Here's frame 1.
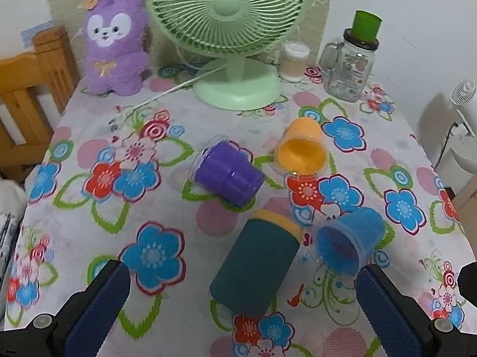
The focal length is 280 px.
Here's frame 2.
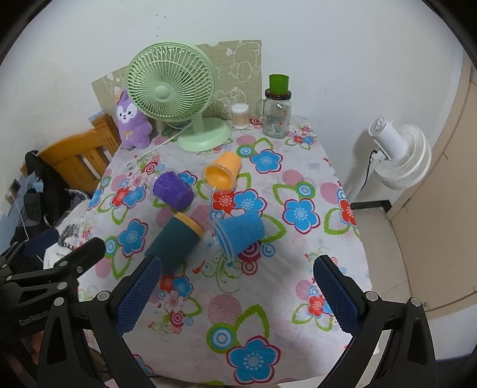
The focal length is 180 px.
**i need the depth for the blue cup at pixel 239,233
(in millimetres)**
287

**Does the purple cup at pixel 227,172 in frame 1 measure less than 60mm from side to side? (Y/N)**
N.

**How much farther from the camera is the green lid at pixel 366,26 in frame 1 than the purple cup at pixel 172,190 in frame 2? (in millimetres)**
56

